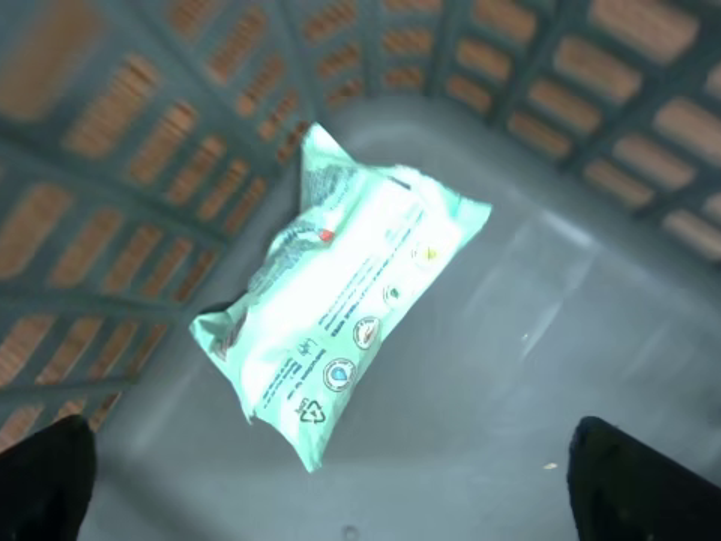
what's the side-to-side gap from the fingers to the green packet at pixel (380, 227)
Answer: 23 millimetres right
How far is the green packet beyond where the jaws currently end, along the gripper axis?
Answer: Around 112 millimetres
